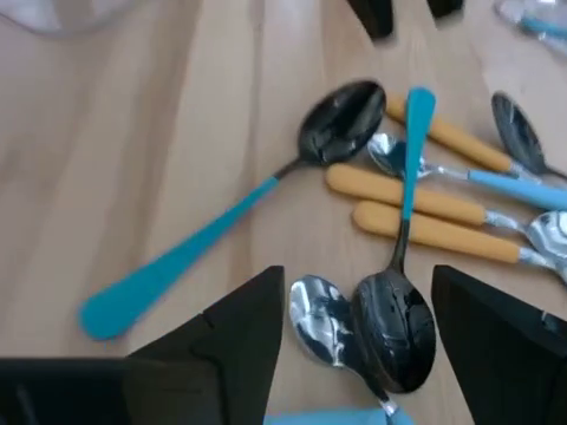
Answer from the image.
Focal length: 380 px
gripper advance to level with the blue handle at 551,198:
13.5 cm
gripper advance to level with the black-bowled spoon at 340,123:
13.2 cm
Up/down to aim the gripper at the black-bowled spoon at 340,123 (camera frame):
Up
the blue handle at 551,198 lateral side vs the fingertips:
Right
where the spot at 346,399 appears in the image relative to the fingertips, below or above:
Below
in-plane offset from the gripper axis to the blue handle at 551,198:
Right: 13.7 cm and down: 2.0 cm
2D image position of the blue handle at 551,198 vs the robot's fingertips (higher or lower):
Higher
